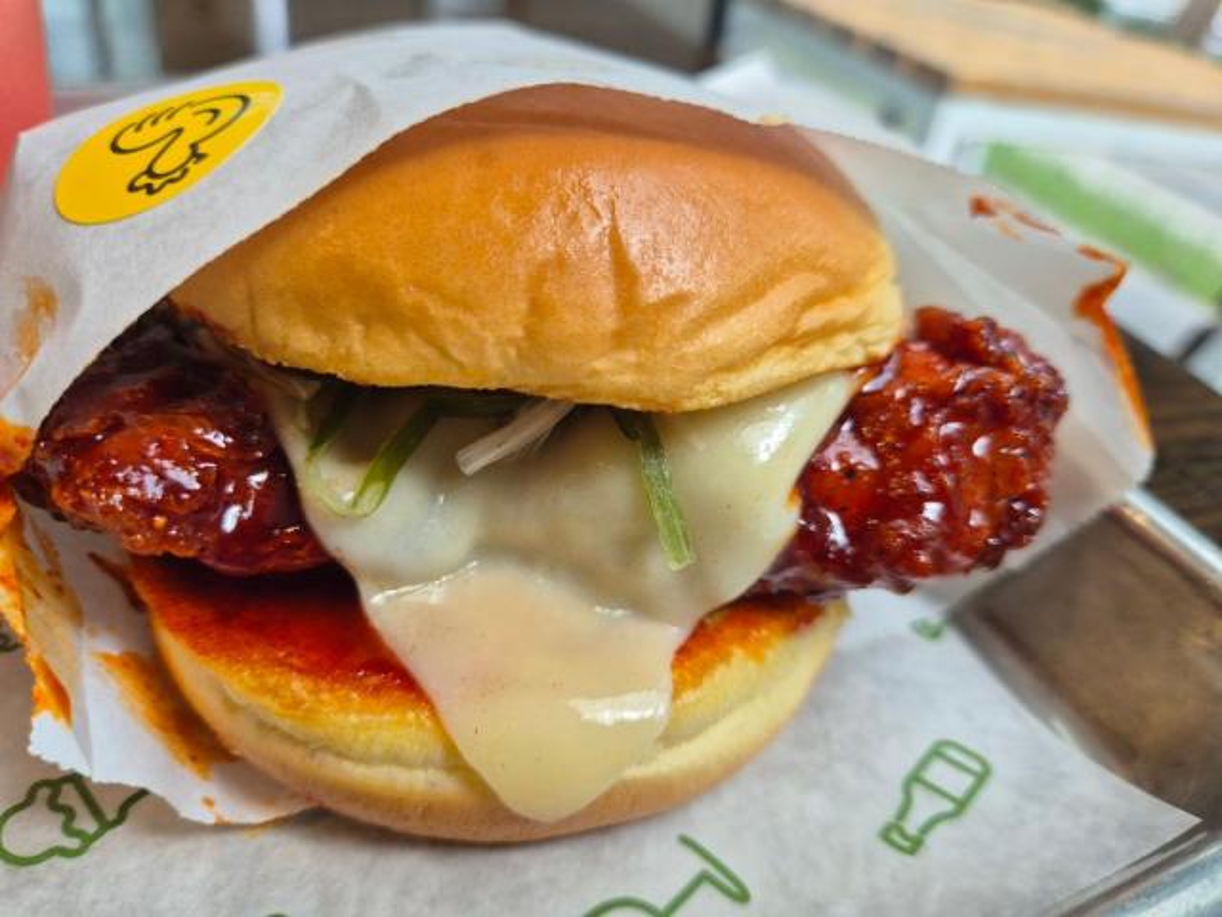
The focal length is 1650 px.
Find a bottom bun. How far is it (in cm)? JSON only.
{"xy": [390, 726], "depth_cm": 23.3}
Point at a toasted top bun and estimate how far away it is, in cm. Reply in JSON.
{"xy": [568, 256], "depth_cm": 22.3}
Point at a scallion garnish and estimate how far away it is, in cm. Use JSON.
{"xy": [659, 488], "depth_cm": 23.5}
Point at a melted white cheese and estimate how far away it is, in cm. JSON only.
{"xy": [560, 574], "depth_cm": 24.2}
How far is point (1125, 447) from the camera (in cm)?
29.2
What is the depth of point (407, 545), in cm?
23.6
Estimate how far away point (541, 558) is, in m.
0.241
